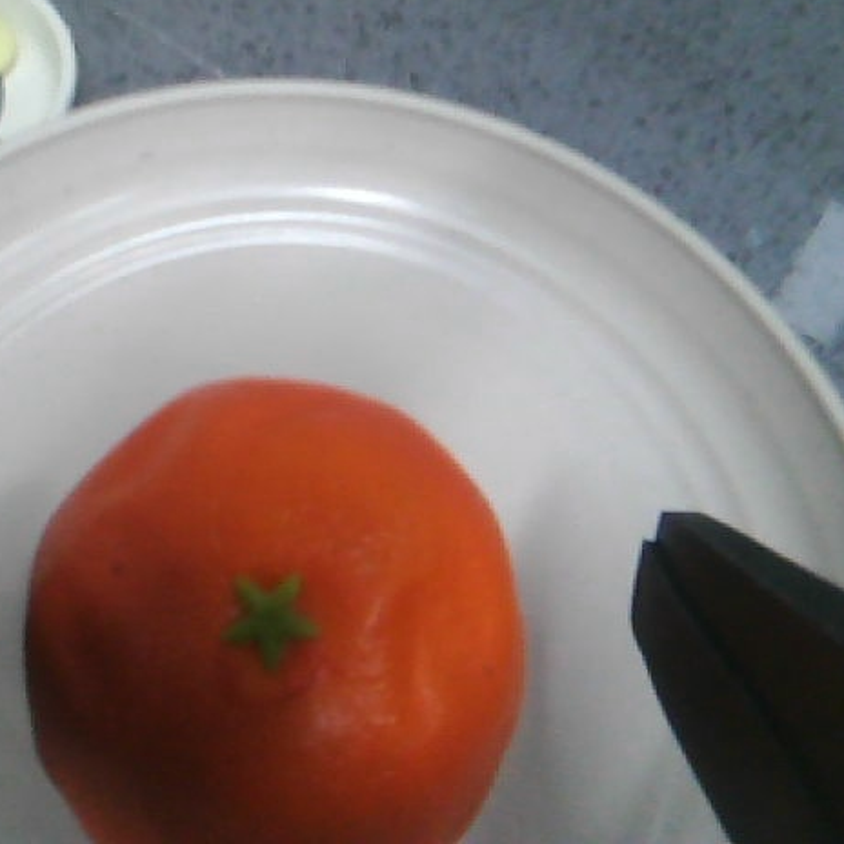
Needed: the hand-frame displacement taking the fingertips to the plate at (399, 248). (Unit: inches) Answer in a sentence. Answer: The end effector reaches the plate at (399, 248) with its fingertips after moving 1 in right, 1 in up and 3 in forward.
